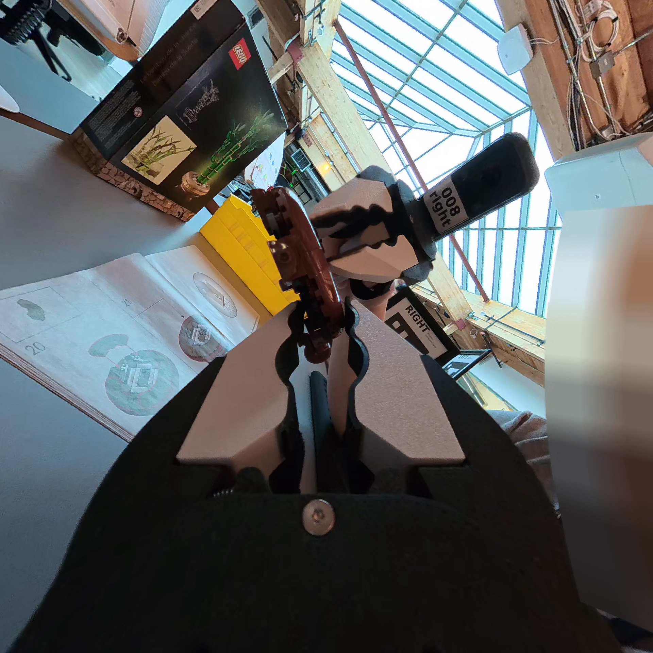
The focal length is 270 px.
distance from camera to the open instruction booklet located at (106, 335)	21.1 centimeters
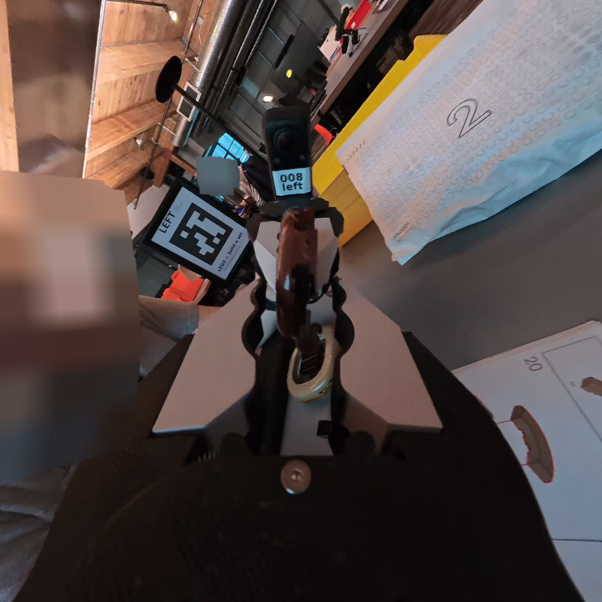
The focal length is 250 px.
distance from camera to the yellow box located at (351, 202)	40.8 centimeters
